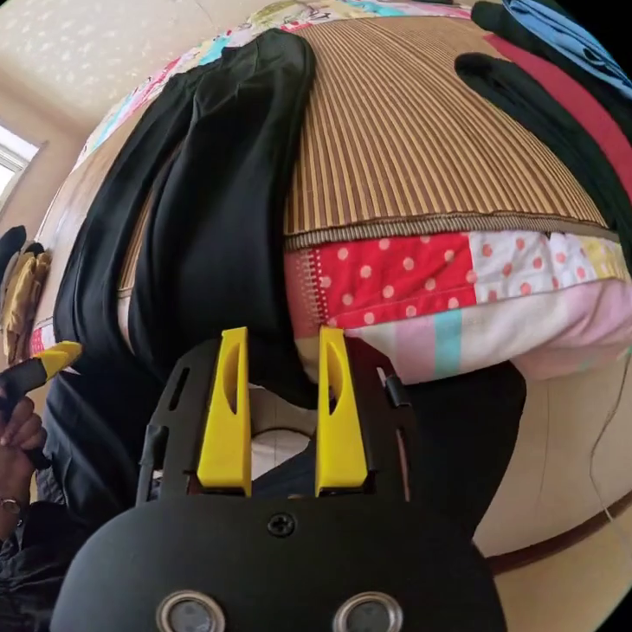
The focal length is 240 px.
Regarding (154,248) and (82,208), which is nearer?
(154,248)

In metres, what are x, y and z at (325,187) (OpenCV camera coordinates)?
(0.010, -0.103, 0.183)

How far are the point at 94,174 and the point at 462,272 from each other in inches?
35.51

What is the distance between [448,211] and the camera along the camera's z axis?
5.95 inches

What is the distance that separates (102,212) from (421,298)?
1.597 feet

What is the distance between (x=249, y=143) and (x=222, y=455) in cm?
27.9

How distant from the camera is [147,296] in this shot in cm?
19.8

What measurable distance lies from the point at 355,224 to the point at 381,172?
5.6 cm

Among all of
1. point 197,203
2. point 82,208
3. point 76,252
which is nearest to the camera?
point 197,203

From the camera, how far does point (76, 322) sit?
240 mm

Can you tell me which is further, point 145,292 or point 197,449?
point 145,292

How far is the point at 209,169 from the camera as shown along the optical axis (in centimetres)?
21.2

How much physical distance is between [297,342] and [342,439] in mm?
123

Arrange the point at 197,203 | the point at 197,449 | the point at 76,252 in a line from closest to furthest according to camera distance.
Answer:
the point at 197,449
the point at 197,203
the point at 76,252

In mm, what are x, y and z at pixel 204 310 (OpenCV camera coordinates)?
(-95, -6, 195)

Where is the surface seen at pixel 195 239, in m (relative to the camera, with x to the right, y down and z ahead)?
(-0.109, -0.073, 0.200)

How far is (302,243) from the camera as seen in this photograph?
0.17 meters

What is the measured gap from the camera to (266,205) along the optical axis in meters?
0.18

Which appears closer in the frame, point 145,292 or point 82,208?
point 145,292

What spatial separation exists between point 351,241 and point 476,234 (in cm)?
9.0

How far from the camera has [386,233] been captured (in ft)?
0.53

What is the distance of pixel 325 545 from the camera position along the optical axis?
3.7cm

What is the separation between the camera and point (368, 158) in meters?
0.18
